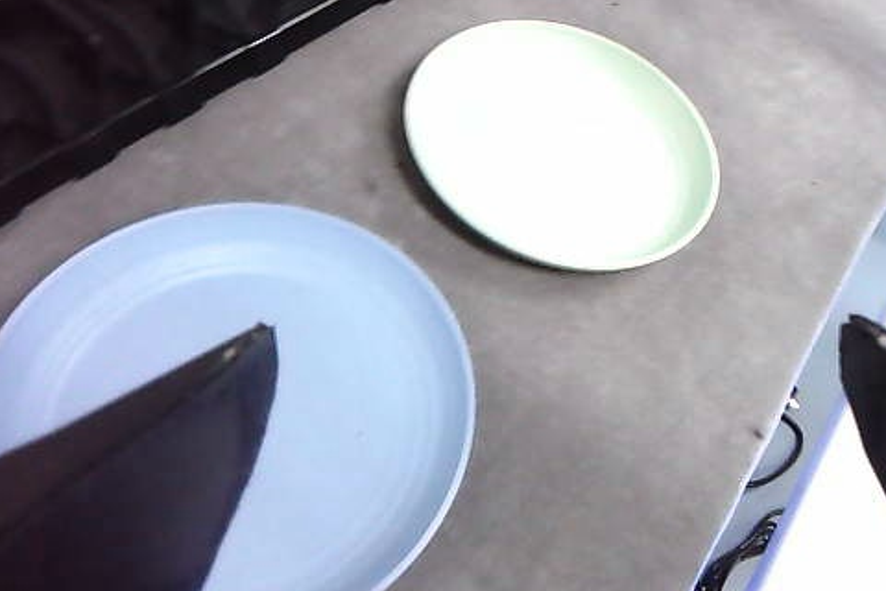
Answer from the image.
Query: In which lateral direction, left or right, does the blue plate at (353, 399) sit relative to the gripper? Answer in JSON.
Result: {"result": "left"}
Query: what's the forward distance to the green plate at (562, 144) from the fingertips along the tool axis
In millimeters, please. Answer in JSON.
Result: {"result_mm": 407}
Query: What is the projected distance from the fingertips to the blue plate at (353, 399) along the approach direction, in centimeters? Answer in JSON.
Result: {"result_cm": 22.8}
